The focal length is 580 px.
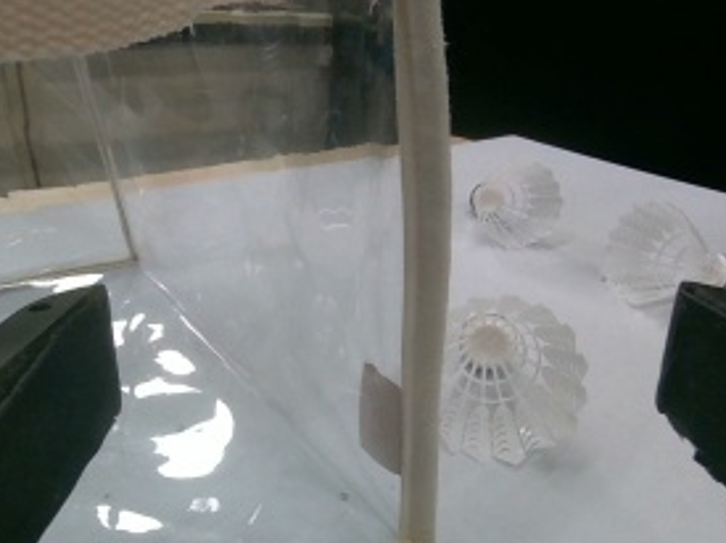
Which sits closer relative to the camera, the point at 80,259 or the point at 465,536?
the point at 465,536

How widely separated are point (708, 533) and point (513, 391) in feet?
0.27

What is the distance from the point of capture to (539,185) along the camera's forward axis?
1.375 ft

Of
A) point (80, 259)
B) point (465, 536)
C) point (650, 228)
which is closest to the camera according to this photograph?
point (465, 536)

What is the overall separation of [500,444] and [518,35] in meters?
0.99

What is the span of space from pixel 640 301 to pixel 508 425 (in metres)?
0.17

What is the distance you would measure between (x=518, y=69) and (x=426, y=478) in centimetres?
103.5

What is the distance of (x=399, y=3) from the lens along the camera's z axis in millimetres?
113

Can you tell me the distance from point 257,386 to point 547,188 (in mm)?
270

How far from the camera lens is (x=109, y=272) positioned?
0.32 meters

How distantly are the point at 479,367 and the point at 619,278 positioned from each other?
163 millimetres

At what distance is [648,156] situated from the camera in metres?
0.88

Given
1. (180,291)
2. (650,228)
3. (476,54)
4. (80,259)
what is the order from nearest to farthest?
(180,291), (80,259), (650,228), (476,54)

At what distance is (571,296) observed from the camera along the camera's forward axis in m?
0.36

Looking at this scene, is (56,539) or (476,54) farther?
(476,54)

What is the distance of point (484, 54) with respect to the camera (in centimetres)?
112.7

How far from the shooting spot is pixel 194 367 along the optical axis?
0.820ft

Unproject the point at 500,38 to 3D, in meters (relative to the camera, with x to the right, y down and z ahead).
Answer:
(0.256, -0.439, 1.088)

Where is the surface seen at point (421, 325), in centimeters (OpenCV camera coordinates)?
(1.4, 1.4, 14.5)

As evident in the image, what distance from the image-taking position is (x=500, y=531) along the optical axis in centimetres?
19.2

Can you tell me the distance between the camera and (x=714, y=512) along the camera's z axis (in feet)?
0.69

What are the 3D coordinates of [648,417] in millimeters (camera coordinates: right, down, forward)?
(124, 64, 256)
